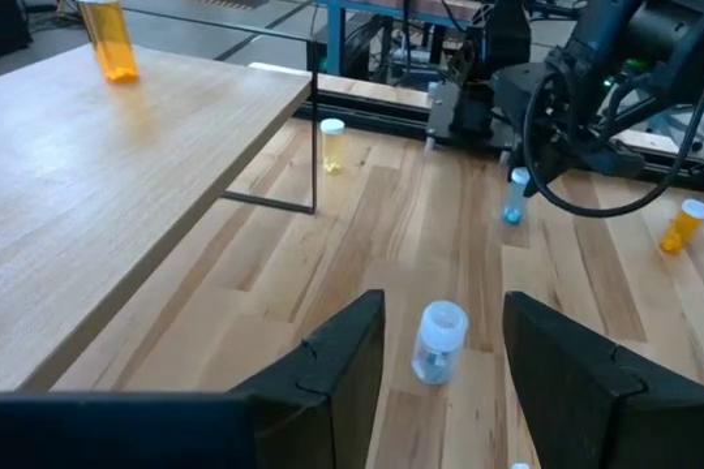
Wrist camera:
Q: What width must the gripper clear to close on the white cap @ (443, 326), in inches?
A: Probably around 1.3 inches.
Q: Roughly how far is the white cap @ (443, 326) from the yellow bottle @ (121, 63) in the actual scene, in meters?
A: I get 0.303 meters.
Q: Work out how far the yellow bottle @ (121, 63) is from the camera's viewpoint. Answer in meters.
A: Roughly 0.309 meters.
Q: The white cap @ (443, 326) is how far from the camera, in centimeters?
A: It's roughly 28.6 centimeters from the lens.
